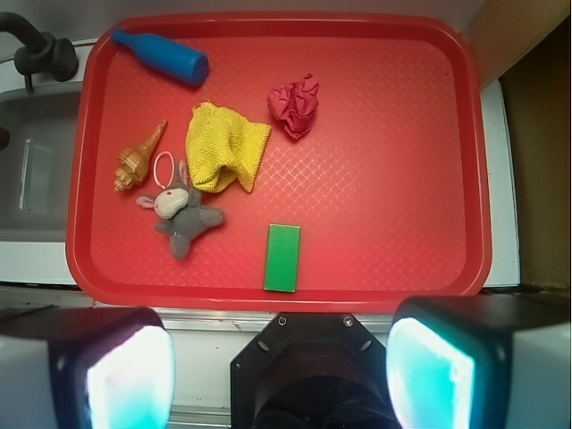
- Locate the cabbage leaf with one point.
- I can't see the cabbage leaf here.
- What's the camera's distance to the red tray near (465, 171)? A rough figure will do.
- 11 in
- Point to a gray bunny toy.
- (183, 214)
